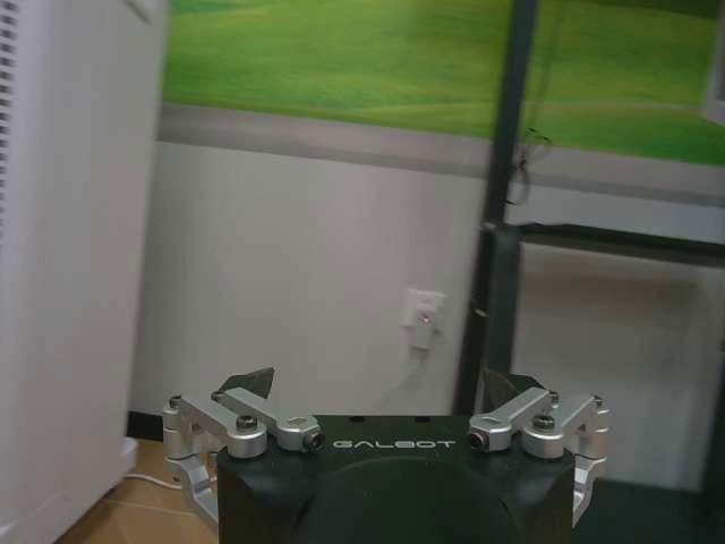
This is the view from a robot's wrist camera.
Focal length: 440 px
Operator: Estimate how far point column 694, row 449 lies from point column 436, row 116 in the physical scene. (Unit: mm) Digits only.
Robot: 933
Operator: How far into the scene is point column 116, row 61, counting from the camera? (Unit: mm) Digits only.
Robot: 602
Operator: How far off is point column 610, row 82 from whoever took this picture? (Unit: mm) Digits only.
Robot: 936
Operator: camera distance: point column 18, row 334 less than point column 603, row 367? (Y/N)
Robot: Y
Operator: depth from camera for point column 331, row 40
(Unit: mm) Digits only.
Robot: 962
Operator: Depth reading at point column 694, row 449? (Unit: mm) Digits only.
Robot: 979
